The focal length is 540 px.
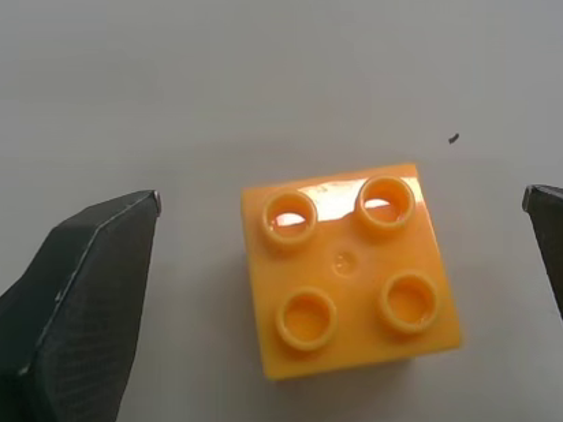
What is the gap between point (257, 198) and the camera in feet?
0.342

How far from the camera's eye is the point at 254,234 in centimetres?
10.2

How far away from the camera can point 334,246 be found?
0.328 ft

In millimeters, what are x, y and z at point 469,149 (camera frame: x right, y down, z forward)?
(46, -15, 131)

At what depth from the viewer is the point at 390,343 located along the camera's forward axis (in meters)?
0.094

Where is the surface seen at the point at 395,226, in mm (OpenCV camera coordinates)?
(20, 3, 97)

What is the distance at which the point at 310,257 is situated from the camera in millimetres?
100

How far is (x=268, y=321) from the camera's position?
97 millimetres

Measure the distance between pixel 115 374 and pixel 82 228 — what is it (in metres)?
0.021

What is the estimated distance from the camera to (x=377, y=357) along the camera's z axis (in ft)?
0.308

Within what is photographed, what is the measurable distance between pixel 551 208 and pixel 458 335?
0.089ft

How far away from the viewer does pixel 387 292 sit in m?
0.092

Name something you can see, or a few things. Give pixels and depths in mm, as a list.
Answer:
- orange-yellow cube (346, 268): 99 mm
